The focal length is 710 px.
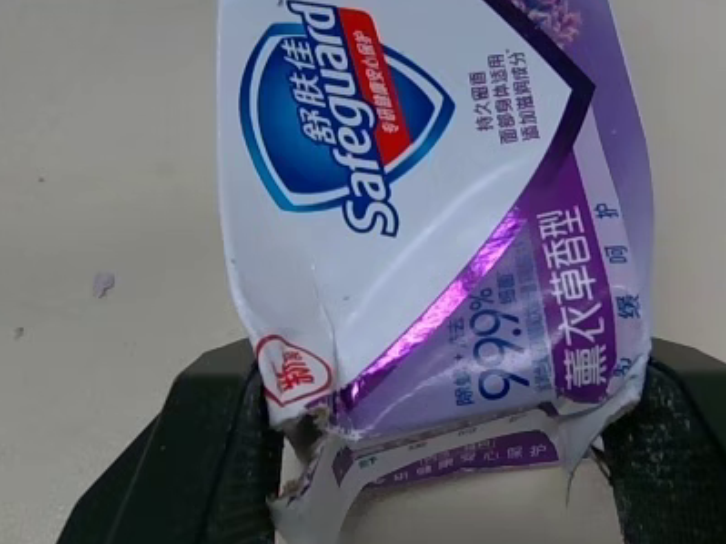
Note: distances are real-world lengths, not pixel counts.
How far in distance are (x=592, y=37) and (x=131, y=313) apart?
0.084m

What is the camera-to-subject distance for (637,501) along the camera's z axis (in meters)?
0.084

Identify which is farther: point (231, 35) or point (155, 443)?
point (231, 35)

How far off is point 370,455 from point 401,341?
1.8 cm

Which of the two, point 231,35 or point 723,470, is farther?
point 231,35

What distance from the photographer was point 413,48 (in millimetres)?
100

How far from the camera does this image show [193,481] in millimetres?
65

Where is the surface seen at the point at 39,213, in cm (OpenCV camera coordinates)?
(-5.7, -1.0, 12.7)

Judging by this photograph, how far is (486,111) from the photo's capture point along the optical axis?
95 mm

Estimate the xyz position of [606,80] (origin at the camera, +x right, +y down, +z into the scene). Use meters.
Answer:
(0.033, -0.026, 0.097)

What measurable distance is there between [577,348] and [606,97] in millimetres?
37

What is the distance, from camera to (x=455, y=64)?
0.099 m

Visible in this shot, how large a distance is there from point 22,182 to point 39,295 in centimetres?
2.2

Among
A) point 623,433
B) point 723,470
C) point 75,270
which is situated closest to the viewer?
point 723,470

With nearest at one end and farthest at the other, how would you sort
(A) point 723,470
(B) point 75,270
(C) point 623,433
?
(A) point 723,470 < (C) point 623,433 < (B) point 75,270

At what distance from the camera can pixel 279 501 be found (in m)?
0.085

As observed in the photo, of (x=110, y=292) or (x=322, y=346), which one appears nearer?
(x=322, y=346)

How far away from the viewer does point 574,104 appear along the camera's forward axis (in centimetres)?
9.4

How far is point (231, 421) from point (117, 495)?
0.043ft

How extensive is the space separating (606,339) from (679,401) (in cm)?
1.0

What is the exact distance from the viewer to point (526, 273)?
0.084 metres

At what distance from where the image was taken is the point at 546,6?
0.103 m

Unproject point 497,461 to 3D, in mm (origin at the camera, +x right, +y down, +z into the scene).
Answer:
(20, 28, 104)
